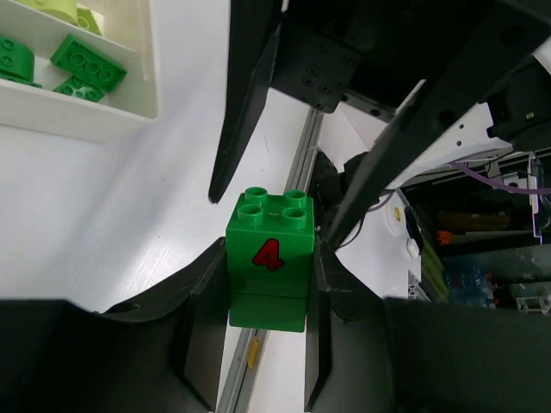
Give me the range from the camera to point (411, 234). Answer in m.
1.066 m
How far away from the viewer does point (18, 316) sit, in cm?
3.5 cm
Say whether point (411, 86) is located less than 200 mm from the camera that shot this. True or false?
True
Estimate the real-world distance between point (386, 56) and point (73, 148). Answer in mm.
321 mm
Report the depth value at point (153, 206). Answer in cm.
39.8 cm
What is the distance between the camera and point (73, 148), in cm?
34.2 cm
